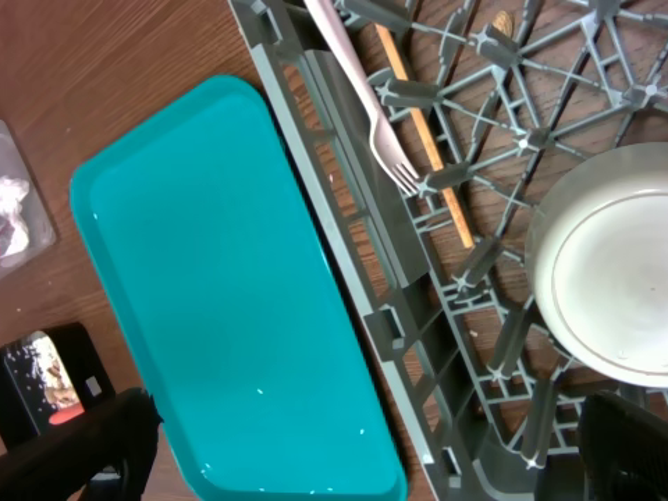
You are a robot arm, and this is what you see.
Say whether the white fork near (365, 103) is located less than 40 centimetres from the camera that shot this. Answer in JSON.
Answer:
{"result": true}
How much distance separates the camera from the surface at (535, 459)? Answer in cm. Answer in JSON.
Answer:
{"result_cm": 23.6}
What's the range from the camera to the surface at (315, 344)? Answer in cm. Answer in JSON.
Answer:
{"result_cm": 41.0}
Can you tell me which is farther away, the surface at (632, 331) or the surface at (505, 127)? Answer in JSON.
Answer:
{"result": "surface at (505, 127)"}
